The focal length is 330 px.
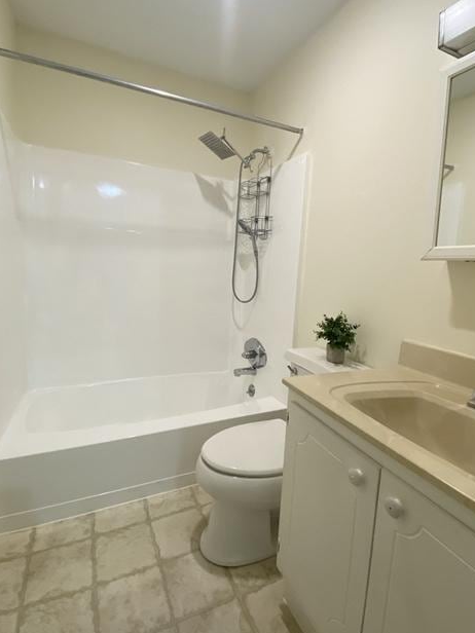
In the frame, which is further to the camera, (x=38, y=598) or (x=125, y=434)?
(x=125, y=434)

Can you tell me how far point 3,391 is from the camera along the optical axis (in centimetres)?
168

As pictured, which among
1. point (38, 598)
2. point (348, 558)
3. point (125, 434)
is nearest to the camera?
point (348, 558)

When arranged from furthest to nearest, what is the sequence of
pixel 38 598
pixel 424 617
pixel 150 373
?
pixel 150 373 > pixel 38 598 > pixel 424 617

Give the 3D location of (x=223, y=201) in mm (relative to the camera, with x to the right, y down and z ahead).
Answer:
(-109, -926, 2578)

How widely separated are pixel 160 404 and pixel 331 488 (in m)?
1.79

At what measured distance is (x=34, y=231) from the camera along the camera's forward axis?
6.96 feet

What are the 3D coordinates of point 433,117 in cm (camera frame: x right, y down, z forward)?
(74, -76, 119)

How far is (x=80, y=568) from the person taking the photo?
55.4 inches

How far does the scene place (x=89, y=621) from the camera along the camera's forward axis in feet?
3.98

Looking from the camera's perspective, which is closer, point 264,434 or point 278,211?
point 264,434

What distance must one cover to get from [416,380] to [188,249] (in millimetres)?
1860

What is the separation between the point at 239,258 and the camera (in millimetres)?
2651

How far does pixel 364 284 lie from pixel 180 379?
5.36 ft

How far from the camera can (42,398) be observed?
85.8 inches

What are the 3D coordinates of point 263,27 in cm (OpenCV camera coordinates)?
(15, -163, 174)

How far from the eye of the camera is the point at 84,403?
232cm

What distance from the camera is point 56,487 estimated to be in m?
1.62

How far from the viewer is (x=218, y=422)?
190cm

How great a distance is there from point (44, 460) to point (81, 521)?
35cm

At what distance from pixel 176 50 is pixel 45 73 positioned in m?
0.83

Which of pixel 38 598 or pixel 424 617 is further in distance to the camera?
pixel 38 598

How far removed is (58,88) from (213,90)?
3.47ft
